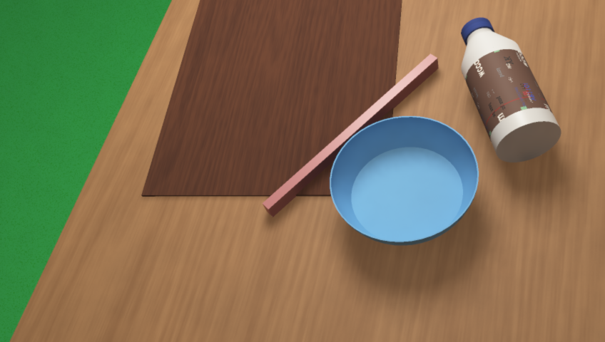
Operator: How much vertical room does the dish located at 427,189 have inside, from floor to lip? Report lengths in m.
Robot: 0.030
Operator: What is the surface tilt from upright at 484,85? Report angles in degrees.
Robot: 47
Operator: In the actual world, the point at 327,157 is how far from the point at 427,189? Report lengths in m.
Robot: 0.101
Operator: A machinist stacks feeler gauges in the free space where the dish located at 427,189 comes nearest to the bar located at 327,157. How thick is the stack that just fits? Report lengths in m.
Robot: 0.023
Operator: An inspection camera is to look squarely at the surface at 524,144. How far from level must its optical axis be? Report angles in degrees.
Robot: 0
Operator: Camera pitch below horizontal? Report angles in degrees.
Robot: 54
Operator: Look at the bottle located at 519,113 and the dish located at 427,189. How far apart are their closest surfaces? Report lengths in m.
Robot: 0.021
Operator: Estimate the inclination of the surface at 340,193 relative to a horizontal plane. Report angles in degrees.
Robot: 64
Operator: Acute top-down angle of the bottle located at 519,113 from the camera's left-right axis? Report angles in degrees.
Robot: 80
